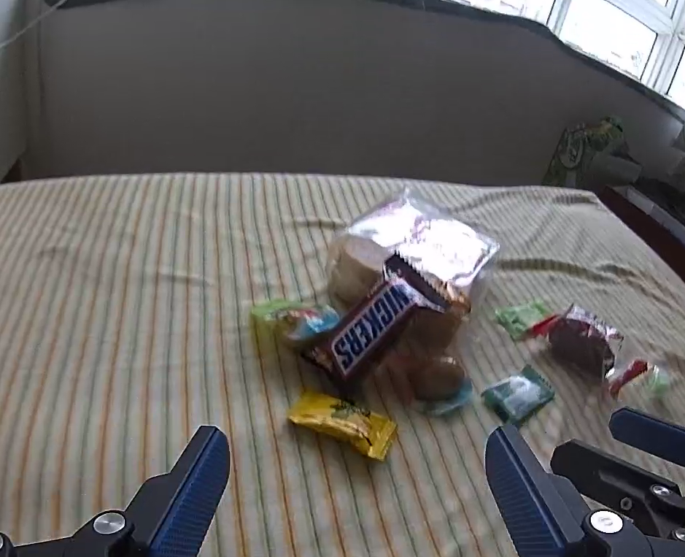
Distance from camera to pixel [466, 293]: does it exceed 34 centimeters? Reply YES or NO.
NO
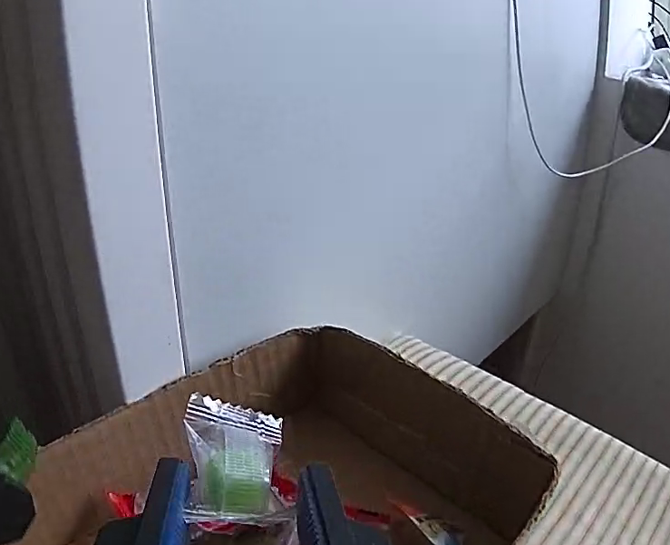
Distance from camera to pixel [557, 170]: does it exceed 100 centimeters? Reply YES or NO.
NO
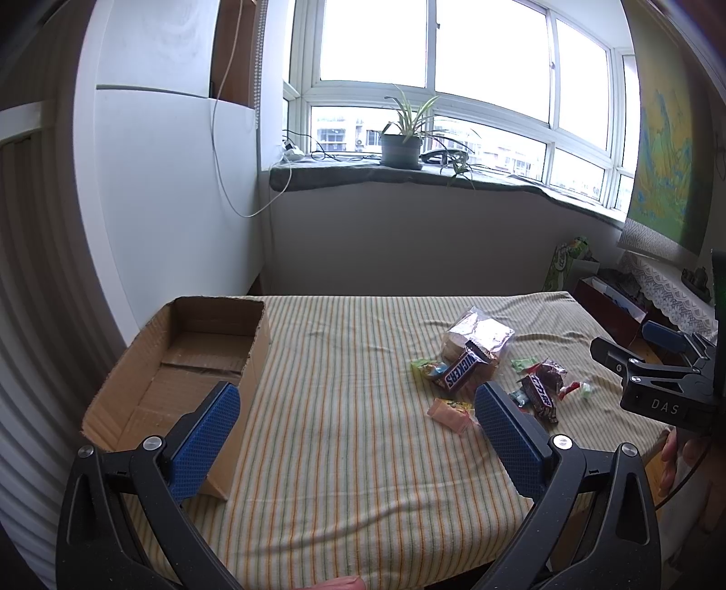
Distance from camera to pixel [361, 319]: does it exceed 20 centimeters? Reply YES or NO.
YES
